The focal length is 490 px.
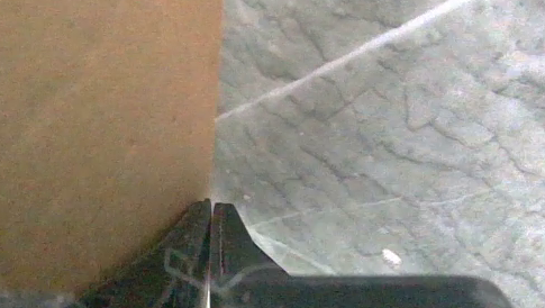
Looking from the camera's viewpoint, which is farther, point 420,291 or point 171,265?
point 171,265

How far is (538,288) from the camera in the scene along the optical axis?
0.101 meters

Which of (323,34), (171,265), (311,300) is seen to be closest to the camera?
(311,300)

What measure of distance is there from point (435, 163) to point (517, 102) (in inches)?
0.82

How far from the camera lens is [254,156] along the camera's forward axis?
14.3 cm

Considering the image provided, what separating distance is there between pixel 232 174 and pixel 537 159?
8.5 centimetres

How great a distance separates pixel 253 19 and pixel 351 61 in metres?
0.031

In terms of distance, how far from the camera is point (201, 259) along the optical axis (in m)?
0.109

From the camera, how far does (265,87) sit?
5.19 inches

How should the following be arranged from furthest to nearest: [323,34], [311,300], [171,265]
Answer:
[323,34], [171,265], [311,300]

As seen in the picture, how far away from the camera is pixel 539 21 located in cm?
8.7

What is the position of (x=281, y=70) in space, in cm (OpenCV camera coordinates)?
(0.2, -2.2, 12.7)

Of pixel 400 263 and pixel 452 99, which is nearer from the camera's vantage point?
pixel 452 99

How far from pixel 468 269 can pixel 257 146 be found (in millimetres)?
63

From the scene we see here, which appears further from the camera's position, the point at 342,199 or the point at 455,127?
the point at 342,199

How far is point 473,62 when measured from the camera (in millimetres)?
96

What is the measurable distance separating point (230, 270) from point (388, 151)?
4.7 centimetres

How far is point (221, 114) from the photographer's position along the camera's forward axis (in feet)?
0.481

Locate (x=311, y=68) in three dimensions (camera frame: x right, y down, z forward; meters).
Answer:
(0.009, -0.021, 0.120)

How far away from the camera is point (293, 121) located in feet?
0.424

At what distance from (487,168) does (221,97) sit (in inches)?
2.95

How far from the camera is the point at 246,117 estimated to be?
0.460 feet

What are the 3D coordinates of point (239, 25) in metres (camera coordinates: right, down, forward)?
(-0.009, -0.035, 0.131)
